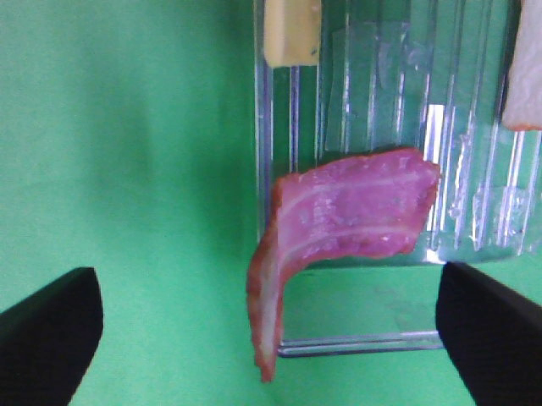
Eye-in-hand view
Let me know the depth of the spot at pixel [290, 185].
Roughly 165 mm
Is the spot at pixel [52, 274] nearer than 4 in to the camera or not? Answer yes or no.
No
